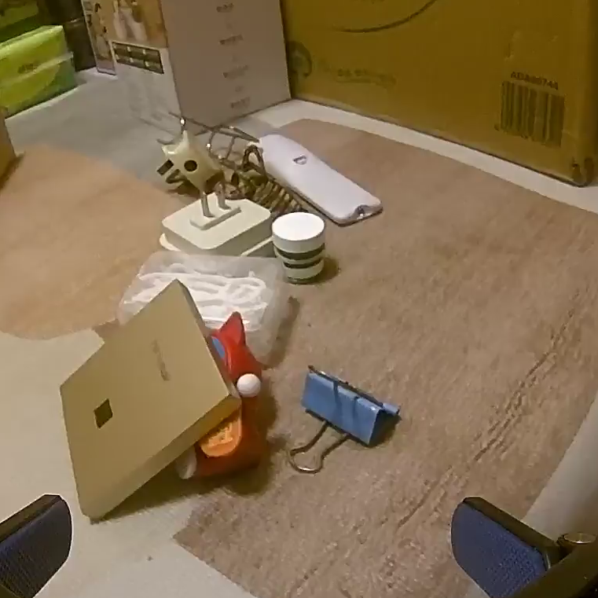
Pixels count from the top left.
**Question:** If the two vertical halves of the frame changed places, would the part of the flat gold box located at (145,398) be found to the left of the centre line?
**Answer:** no

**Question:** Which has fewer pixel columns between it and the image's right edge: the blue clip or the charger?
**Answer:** the blue clip

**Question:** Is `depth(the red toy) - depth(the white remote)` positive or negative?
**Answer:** negative

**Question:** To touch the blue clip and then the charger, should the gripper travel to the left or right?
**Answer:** left

